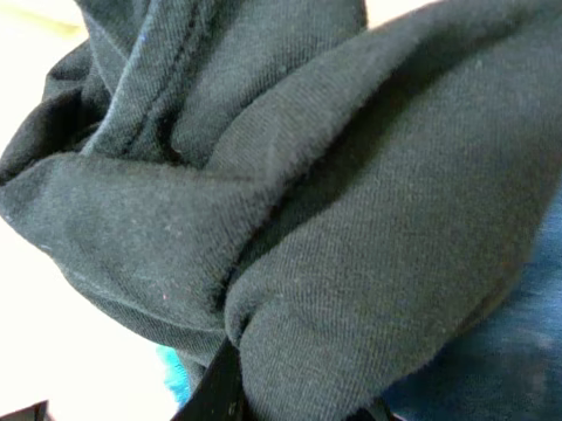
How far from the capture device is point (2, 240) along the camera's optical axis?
758mm

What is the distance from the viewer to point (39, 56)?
0.773 meters

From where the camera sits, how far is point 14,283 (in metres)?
0.780

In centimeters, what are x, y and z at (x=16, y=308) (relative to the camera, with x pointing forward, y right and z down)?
(78.6, -55.8, 20.7)

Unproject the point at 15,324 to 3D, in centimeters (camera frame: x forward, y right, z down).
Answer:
(78.6, -56.1, 24.2)

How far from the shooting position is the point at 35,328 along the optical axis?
0.811 m

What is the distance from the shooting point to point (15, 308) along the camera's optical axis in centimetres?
78.5

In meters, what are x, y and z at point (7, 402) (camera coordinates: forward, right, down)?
(0.779, -0.573, 0.404)

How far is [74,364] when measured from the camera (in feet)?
2.349

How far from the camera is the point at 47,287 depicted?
2.703ft

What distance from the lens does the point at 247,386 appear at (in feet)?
0.204

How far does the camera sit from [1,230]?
75.5cm
